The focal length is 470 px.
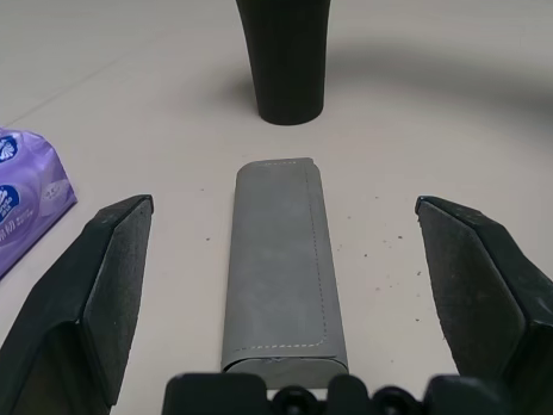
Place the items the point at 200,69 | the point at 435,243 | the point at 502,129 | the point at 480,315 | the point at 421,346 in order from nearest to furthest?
the point at 480,315
the point at 435,243
the point at 421,346
the point at 502,129
the point at 200,69

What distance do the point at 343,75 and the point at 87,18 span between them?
0.470 metres

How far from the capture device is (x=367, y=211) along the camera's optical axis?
311 mm

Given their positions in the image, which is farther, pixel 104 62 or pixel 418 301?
pixel 104 62

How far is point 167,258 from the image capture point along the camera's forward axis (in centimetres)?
29.3

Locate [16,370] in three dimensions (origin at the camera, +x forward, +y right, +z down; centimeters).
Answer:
(6.8, -3.9, 2.4)

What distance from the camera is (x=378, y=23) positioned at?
1.873ft

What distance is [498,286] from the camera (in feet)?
0.294

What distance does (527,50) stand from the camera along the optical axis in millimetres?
470

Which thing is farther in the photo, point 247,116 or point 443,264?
point 247,116

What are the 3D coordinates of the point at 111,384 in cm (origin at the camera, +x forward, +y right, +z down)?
(8.8, -3.1, 3.4)

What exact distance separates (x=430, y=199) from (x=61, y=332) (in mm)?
90

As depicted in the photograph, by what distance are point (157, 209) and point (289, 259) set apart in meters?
0.125

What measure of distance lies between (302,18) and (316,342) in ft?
0.778

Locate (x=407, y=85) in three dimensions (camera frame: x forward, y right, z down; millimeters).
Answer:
(440, 123, -116)

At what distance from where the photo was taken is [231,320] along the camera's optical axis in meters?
0.225

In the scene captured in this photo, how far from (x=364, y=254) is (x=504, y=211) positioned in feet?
0.315

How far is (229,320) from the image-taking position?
0.739 ft

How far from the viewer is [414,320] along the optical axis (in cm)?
24.6

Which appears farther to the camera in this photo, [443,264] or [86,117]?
[86,117]

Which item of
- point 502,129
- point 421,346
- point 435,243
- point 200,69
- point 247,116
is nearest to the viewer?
point 435,243

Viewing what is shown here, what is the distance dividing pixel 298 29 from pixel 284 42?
0.014m

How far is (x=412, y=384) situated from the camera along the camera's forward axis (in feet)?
0.719
